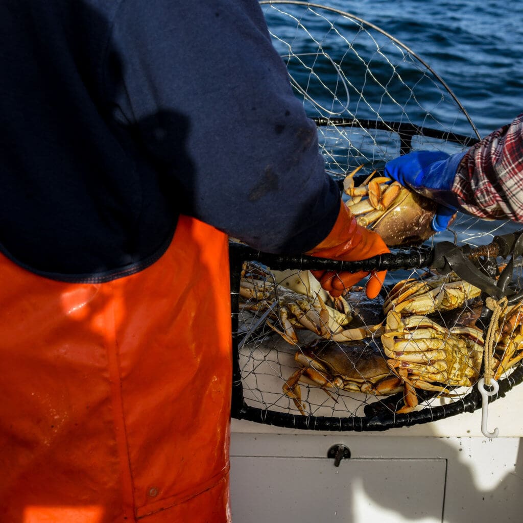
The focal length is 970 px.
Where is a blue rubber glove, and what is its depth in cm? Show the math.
Pixel: (428, 179)
Edge pixels: (409, 153), (454, 213)
Size in the image = sqrt((454 - 409)^2 + (213 - 153)^2) = 75 px
Real size ≈ 15.8 cm
Depth = focal length * real size / size in the image = 970 * 15.8 / 75 = 204.3 cm
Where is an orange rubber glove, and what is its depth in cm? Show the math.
Pixel: (349, 251)
Edge pixels: (345, 203), (352, 285)
Size in the image = sqrt((352 - 345)^2 + (285 - 203)^2) = 82 px
Real size ≈ 14.4 cm
Depth = focal length * real size / size in the image = 970 * 14.4 / 82 = 170.3 cm
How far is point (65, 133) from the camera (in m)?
1.283
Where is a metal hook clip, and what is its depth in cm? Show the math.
Pixel: (485, 405)
Edge pixels: (489, 438), (490, 378)
Size in the image = sqrt((490 - 489)^2 + (438 - 378)^2) = 60 px
Real size ≈ 11.7 cm
Depth = focal length * real size / size in the image = 970 * 11.7 / 60 = 189.2 cm
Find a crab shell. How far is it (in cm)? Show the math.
Pixel: (343, 370)
Edge pixels: (294, 372), (399, 378)
Size in the image = sqrt((399 - 294)^2 + (378 - 372)^2) = 105 px
Real size ≈ 21.8 cm
Depth = focal length * real size / size in the image = 970 * 21.8 / 105 = 201.4 cm
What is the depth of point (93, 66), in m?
1.255
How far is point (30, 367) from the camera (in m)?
1.370
